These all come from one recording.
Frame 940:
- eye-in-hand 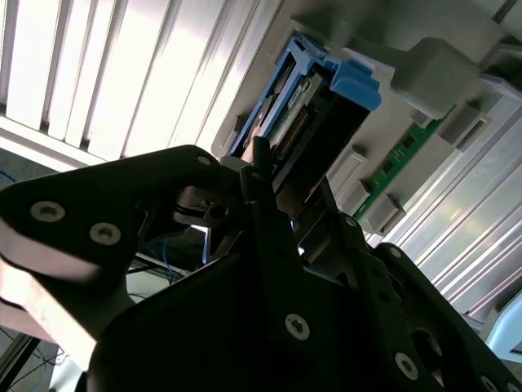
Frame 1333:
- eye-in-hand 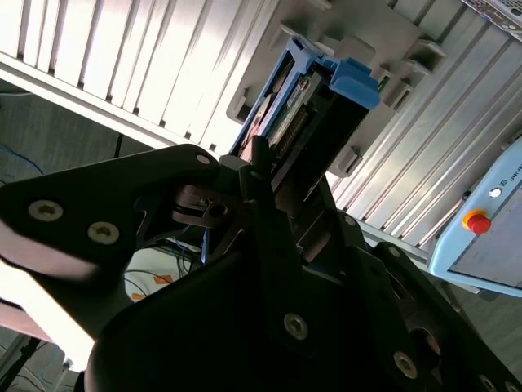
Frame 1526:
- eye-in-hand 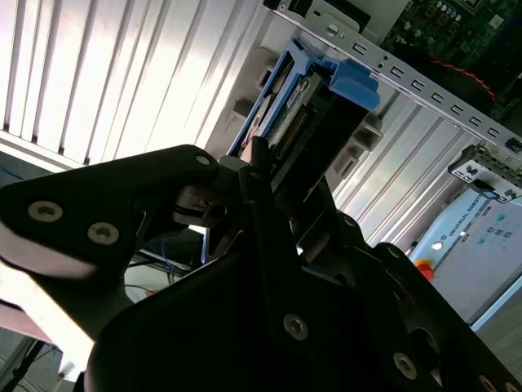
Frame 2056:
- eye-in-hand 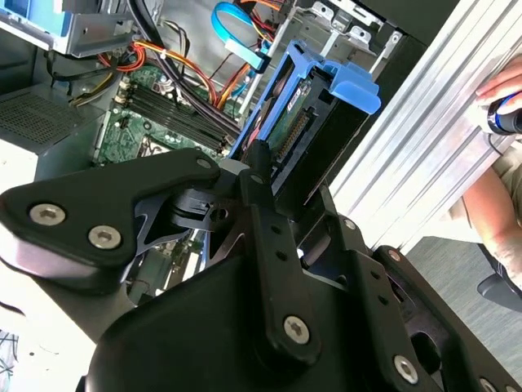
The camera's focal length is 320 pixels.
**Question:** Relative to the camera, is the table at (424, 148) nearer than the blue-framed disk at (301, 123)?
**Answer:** No.

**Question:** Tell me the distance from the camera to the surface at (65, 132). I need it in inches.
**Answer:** Around 14.1 in.

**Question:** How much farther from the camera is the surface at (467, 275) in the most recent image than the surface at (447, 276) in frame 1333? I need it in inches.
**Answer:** 43.5 in.

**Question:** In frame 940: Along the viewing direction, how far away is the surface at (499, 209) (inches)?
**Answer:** Around 13.7 in.

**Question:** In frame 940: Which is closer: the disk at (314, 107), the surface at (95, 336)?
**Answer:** The surface at (95, 336).

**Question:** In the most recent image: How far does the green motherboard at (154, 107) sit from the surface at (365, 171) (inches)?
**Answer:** Around 12.3 in.

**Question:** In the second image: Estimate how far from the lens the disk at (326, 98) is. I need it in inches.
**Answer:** Around 4.8 in.

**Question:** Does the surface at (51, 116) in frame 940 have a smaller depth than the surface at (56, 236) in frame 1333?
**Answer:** No.

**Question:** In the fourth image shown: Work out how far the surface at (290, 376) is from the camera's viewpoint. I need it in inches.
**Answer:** Around 2.4 in.

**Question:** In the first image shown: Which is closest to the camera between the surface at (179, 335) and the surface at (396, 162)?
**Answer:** The surface at (179, 335).

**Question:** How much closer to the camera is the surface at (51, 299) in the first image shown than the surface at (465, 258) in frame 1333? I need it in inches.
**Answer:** 18.4 in.

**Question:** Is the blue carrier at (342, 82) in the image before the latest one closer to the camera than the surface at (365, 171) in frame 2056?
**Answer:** Yes.

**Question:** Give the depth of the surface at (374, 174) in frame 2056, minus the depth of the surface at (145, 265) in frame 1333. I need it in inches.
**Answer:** -39.4 in.

